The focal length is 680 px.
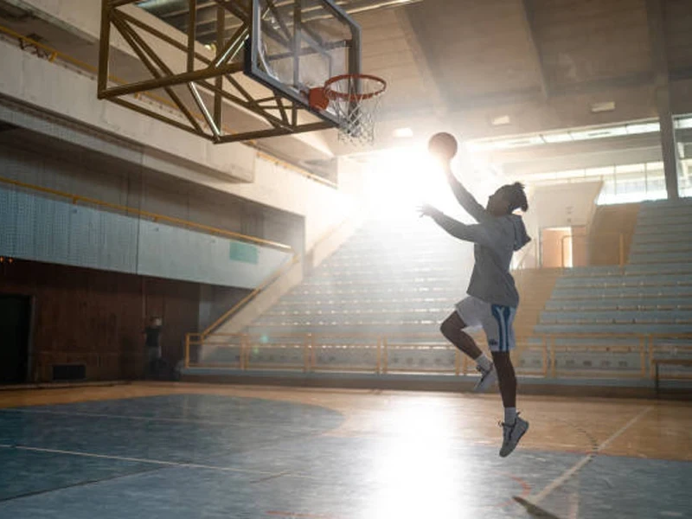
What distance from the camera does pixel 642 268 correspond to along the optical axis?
1724cm

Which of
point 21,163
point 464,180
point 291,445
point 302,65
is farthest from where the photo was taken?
point 464,180

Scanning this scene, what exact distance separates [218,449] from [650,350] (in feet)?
31.9

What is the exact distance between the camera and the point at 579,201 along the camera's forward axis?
27.0 m

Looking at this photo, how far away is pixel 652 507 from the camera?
3.55 m

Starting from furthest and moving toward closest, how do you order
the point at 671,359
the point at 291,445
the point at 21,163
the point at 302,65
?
the point at 21,163 → the point at 671,359 → the point at 302,65 → the point at 291,445

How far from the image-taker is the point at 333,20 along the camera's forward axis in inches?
403

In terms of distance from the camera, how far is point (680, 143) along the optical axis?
2552 cm

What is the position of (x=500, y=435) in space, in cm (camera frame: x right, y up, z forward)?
(152, -174, 673)

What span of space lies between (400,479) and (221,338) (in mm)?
15243

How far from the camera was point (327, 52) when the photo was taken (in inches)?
373

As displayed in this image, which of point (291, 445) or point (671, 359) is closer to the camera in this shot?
point (291, 445)

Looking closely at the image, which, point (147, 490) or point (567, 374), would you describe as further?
point (567, 374)

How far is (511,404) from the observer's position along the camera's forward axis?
185 inches

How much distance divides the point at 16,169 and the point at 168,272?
4.13 metres

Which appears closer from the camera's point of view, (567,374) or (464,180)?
(567,374)

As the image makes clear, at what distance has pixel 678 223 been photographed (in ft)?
63.7

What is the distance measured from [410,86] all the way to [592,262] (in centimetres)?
821

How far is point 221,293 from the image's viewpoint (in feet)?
68.3

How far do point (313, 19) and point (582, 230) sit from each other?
20.1 meters

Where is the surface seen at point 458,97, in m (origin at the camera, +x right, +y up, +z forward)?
(3.67, 5.32, 22.37)

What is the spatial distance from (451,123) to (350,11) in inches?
264

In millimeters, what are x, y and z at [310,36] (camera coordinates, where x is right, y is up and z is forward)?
(-485, 3005, 9202)
